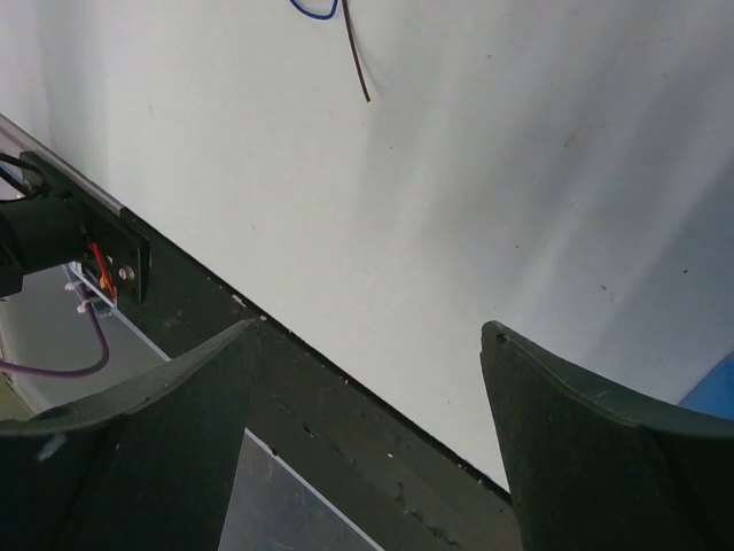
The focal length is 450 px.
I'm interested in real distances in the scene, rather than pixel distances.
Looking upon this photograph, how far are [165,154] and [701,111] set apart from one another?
317 millimetres

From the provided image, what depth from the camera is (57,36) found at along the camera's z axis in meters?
0.35

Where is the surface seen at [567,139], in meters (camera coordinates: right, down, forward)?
(0.077, -0.055, 0.177)

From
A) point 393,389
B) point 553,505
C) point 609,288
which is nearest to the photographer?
point 553,505

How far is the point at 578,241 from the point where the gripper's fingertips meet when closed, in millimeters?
101

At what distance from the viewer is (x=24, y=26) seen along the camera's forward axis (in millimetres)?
375

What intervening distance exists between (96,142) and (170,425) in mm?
375

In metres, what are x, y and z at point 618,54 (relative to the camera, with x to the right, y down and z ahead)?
(0.088, -0.080, 0.159)

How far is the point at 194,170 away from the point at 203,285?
90 millimetres

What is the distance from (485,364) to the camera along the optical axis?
146mm

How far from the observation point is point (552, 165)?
18.3 centimetres

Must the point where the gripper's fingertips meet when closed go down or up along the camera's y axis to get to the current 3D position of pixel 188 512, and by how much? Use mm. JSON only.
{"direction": "down", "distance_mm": 33}

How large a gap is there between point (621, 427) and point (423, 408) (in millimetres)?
210

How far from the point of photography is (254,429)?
1.245ft

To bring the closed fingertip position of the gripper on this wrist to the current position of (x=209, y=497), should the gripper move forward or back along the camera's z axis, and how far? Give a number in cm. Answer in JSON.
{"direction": "back", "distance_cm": 4.5}

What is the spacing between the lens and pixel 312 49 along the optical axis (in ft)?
0.75

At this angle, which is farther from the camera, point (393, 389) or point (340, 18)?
point (393, 389)

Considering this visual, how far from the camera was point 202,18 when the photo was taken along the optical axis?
26.2cm

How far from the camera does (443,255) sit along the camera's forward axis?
0.741 ft

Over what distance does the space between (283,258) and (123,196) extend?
0.609ft

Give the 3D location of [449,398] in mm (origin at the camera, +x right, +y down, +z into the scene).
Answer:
(44, 68, 255)

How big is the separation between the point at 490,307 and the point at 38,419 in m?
0.19

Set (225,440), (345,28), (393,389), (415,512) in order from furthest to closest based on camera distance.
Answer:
1. (415,512)
2. (393,389)
3. (345,28)
4. (225,440)

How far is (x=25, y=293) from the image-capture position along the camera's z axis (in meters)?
0.60

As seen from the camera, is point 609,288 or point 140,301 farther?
point 140,301

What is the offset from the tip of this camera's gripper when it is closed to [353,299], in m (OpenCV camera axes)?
(-0.010, -0.005, 0.120)

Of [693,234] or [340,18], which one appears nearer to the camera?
[693,234]
